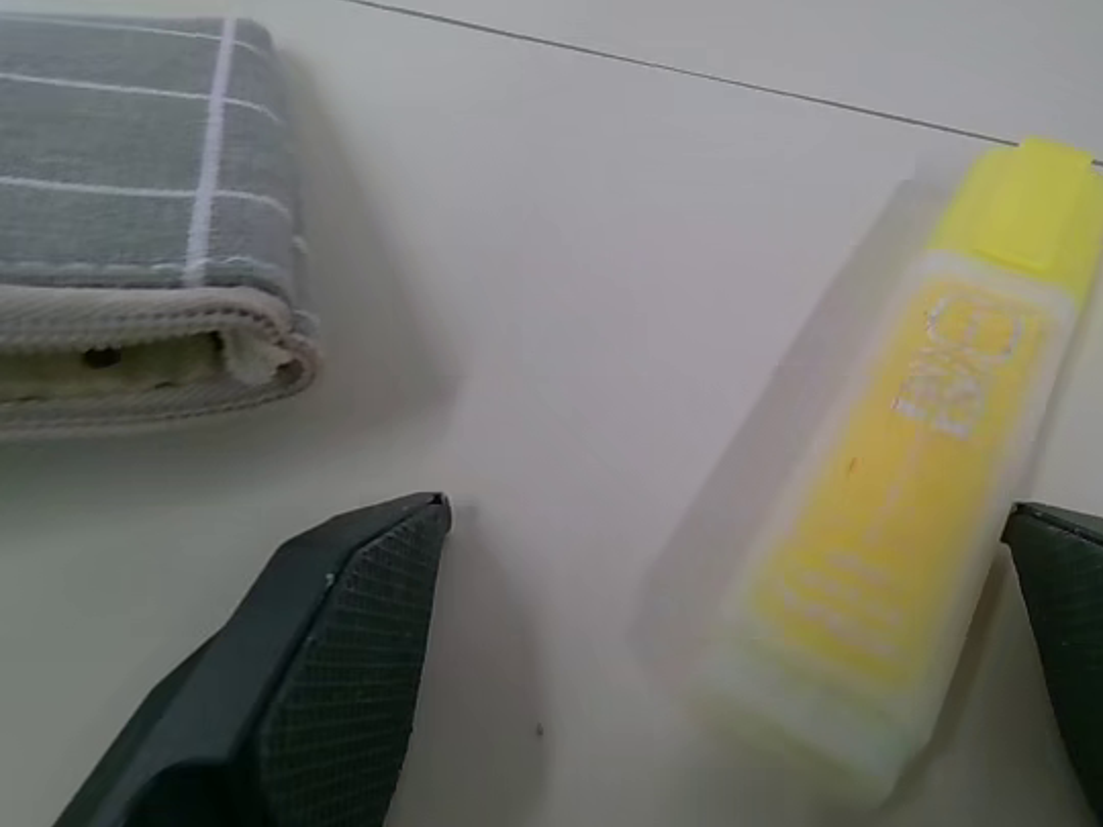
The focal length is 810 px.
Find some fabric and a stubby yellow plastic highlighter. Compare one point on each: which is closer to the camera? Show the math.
Fabric: at (148, 158), depth ≈ 11.7 cm
Stubby yellow plastic highlighter: at (838, 636), depth ≈ 8.2 cm
Compare the depths: 8.2 < 11.7
Closer: stubby yellow plastic highlighter
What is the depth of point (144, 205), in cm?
10.8
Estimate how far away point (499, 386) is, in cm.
11.9
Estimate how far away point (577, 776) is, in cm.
8.7
